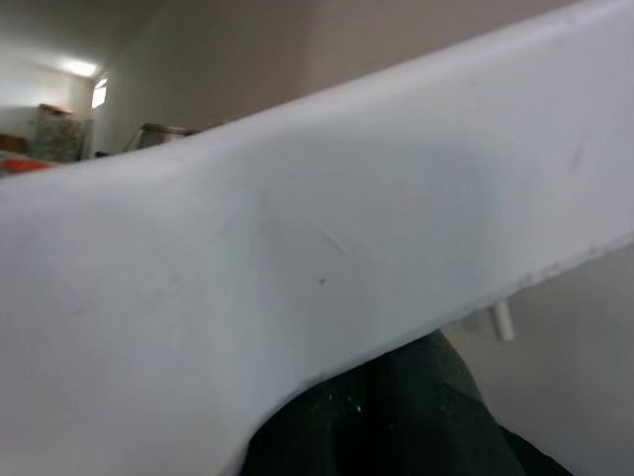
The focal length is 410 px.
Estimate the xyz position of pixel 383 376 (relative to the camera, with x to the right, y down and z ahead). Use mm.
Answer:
(10, 21, 61)

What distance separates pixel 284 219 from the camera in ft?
0.20

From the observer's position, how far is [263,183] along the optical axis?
6.1 centimetres

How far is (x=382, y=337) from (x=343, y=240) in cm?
1.6

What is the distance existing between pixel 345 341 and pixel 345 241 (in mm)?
16

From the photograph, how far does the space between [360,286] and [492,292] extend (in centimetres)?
2.2

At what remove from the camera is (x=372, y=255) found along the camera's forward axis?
0.205ft

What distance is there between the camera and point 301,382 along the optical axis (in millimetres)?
63

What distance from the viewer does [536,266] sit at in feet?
0.22

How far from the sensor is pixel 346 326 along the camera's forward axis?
6.2 cm

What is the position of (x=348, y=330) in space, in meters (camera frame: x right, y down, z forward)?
(0.004, 0.014, 0.063)

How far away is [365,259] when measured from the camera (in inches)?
2.45

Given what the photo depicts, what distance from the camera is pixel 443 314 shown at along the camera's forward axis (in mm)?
64

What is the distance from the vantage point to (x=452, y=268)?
64 millimetres

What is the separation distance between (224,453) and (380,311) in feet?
0.11

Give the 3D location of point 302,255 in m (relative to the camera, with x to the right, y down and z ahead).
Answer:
(-0.003, 0.003, 0.062)
